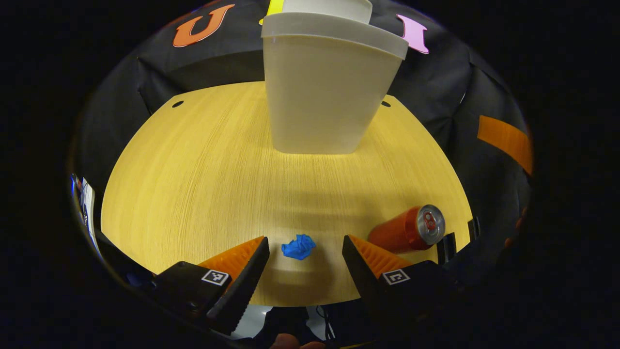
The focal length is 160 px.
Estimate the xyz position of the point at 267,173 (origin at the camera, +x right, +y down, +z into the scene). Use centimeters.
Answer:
(-6.2, -0.8, 23.0)

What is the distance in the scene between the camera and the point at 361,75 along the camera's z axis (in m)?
0.136

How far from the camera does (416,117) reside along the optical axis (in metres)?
0.562

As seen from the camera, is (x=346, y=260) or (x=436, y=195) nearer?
(x=346, y=260)

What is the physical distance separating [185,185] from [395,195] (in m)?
0.348

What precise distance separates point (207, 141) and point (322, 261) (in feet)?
1.031

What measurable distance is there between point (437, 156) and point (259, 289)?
1.583ft

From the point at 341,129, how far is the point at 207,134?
270 millimetres

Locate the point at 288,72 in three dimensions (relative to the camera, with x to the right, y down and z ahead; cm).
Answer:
(-2.1, -13.6, 13.7)

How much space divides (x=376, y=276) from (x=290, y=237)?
12.4cm

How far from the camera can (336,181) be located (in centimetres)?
23.2

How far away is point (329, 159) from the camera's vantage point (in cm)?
25.5

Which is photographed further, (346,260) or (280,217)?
(280,217)

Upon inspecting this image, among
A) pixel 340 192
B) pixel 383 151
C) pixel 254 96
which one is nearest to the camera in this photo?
pixel 340 192

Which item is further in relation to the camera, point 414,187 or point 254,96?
point 254,96

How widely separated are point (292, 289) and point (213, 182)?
0.205 metres

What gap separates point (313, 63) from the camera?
0.126 meters

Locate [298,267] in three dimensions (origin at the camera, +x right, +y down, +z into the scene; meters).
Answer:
(-0.011, 0.122, 0.156)

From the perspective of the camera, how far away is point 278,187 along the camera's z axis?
218mm

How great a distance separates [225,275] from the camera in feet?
0.218

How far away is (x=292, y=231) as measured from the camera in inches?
7.20

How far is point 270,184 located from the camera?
0.219 meters

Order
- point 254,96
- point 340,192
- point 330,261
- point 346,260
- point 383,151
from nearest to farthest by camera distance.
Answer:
point 346,260
point 330,261
point 340,192
point 383,151
point 254,96
